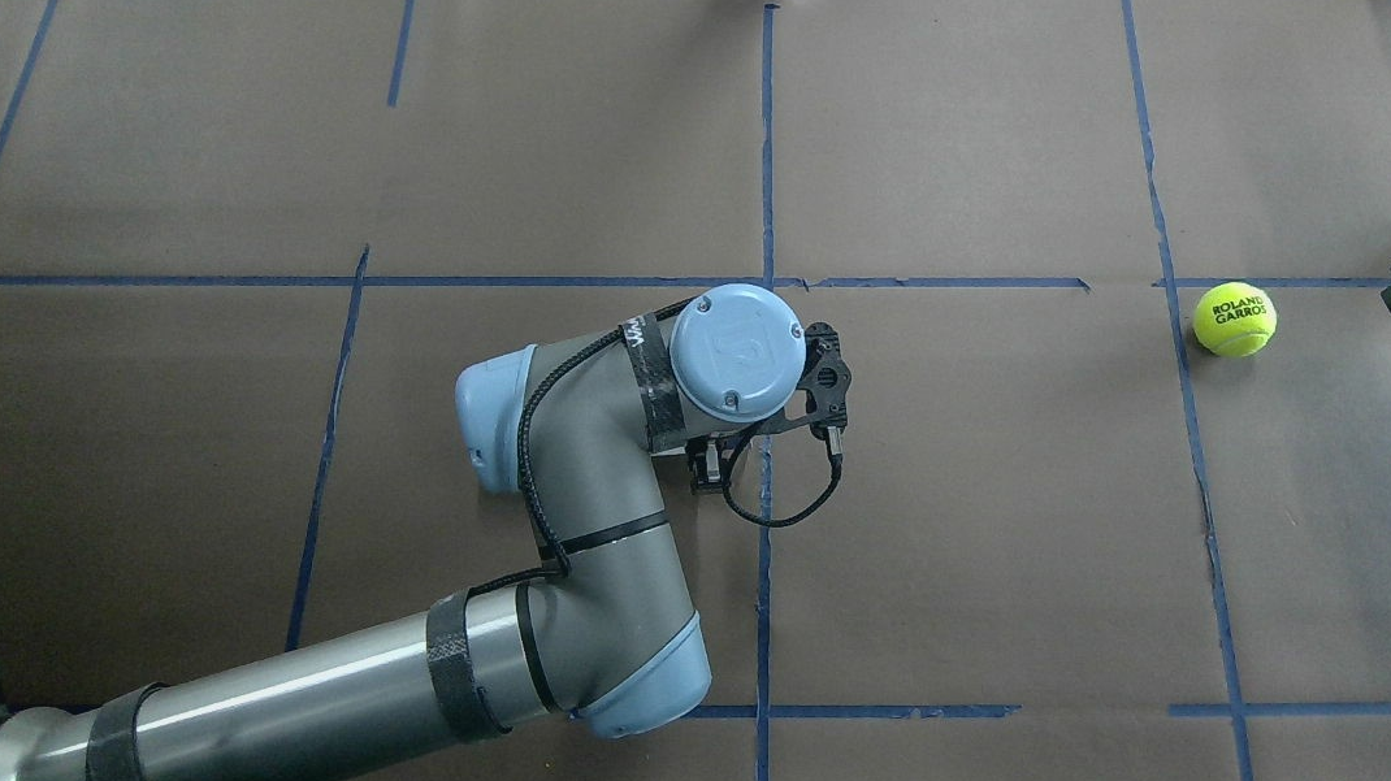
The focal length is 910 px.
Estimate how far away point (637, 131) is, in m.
0.960
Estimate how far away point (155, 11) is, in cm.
101.0
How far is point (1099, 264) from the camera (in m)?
0.906
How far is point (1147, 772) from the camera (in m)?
0.740
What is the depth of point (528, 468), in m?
0.499
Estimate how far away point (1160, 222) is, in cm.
92.9
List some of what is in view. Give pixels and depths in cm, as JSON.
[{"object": "yellow tennis ball", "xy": [1230, 319], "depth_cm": 82.3}]
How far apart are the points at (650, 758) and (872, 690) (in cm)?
19.1
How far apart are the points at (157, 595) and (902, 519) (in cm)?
65.1
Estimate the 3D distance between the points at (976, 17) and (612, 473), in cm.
76.0
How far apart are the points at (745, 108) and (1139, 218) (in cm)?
42.5
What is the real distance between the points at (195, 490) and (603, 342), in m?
0.540
